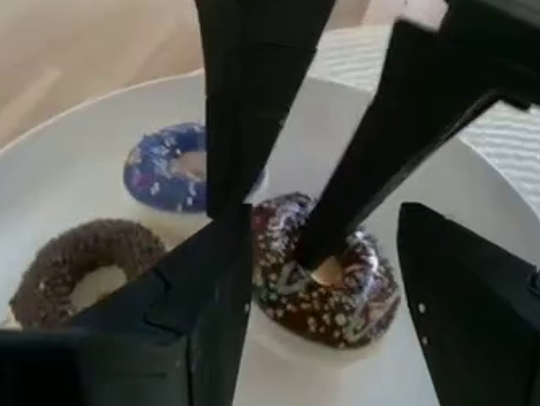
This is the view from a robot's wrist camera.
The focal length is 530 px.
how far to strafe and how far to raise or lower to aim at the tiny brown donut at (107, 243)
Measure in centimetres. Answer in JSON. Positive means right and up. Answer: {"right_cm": -5.9, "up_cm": -2.2}
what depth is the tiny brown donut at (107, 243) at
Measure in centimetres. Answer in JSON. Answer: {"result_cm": 14.7}
